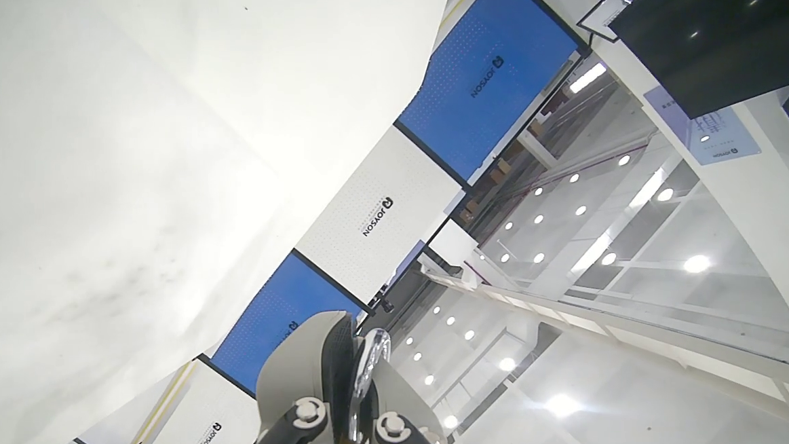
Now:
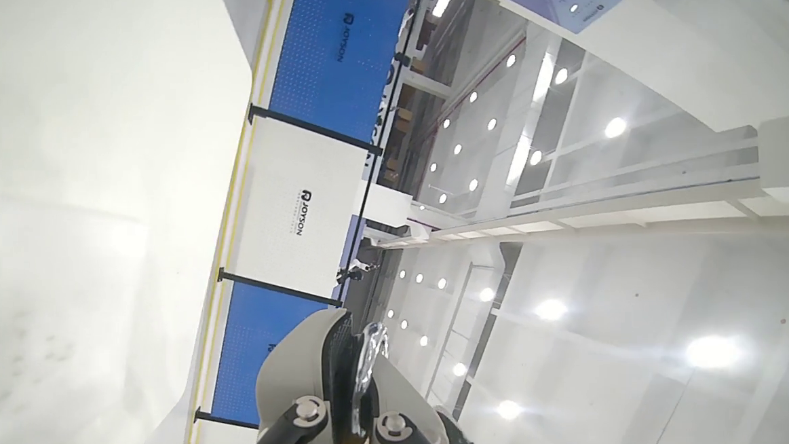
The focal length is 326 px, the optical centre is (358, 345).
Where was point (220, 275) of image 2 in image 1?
hidden
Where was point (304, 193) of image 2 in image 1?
[387, 200]
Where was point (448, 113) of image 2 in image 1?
[544, 183]
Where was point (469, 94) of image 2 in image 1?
[571, 173]
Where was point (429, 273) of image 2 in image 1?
[461, 320]
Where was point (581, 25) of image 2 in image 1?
[710, 159]
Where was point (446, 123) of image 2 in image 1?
[538, 190]
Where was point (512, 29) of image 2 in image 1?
[638, 132]
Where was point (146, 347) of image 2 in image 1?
[222, 292]
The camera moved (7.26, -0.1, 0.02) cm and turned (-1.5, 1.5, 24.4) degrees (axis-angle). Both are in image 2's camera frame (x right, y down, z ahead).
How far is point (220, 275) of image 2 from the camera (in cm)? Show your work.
In image 1: hidden, so can't triangulate
Estimated depth ≈ 303.0 cm
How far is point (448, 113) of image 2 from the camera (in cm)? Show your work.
In image 1: (544, 183)
Lens distortion: small
Corrected for the turn = (544, 183) rotated by (1.5, -1.5, -24.4) degrees = (451, 113)
Shift in x = 451 − 448 = 3 px, too small to triangulate
Estimated depth ≈ 657.6 cm
